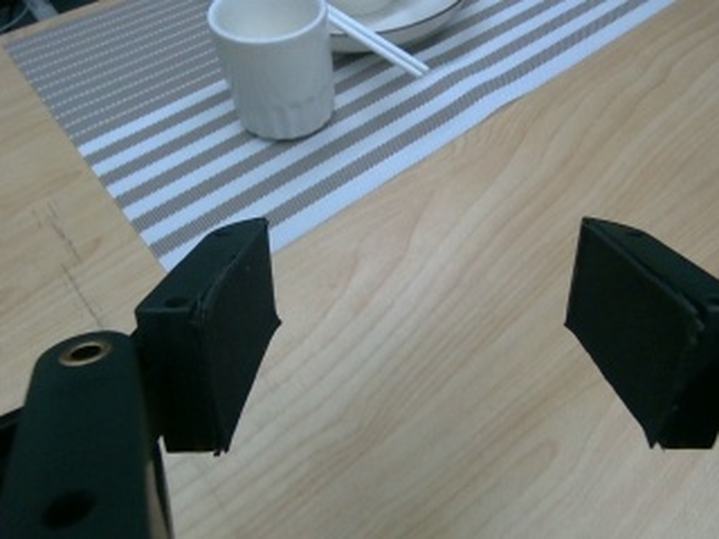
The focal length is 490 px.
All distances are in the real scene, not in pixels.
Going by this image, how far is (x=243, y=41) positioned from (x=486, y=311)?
0.181 m

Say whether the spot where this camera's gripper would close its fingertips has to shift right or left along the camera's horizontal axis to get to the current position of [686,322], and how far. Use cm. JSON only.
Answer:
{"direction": "right", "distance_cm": 3.8}

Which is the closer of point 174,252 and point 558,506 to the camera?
point 558,506

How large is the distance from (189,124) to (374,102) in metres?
0.120

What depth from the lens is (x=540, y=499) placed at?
0.605 ft

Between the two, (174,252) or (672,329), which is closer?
(672,329)

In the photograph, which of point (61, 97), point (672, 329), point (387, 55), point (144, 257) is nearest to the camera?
point (672, 329)

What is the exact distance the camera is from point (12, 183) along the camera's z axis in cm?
30.1

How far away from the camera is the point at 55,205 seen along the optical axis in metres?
0.289

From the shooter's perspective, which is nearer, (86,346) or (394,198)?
(86,346)

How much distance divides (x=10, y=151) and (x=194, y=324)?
31.9 centimetres

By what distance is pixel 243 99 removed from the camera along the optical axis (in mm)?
284

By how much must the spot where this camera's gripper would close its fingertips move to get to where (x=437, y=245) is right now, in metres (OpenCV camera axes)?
(0.029, -0.008, 0.148)

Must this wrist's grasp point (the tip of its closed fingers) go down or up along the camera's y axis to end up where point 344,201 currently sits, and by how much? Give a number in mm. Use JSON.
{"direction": "up", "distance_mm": 34}

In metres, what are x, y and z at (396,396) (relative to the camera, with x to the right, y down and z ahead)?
(0.016, 0.055, 0.212)

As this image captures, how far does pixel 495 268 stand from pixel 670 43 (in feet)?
0.841

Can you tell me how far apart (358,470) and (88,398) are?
151 millimetres

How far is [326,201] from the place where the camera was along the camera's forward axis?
27.8cm

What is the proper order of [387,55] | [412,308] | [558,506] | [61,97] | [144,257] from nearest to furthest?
[558,506]
[412,308]
[144,257]
[387,55]
[61,97]

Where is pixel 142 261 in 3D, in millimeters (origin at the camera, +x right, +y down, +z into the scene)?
(-112, -4, 262)

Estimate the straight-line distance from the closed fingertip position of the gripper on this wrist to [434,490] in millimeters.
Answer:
124

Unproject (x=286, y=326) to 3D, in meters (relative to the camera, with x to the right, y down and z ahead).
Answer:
(-0.034, 0.027, 0.234)

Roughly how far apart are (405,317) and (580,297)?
0.134m

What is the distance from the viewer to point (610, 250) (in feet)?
0.300

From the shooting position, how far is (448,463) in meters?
0.195

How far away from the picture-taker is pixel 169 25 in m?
0.390

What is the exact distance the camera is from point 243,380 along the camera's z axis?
3.56 inches
